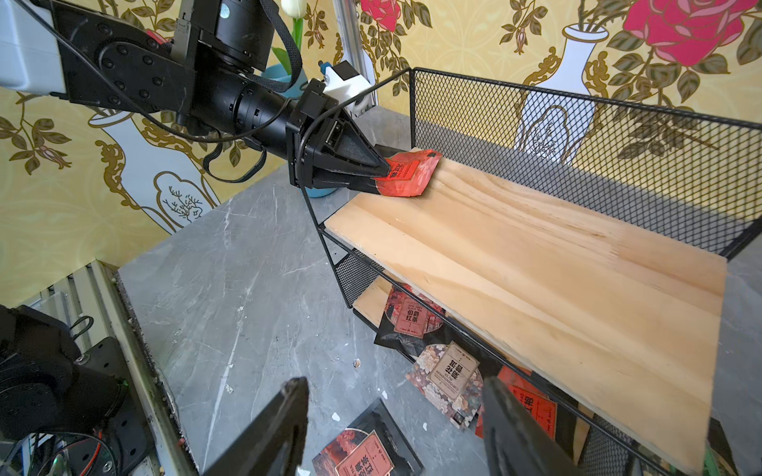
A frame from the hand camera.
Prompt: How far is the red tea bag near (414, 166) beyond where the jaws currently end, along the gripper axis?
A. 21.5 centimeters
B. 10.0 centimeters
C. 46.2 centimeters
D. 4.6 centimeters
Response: A

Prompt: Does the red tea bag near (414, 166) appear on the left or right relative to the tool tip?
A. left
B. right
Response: B

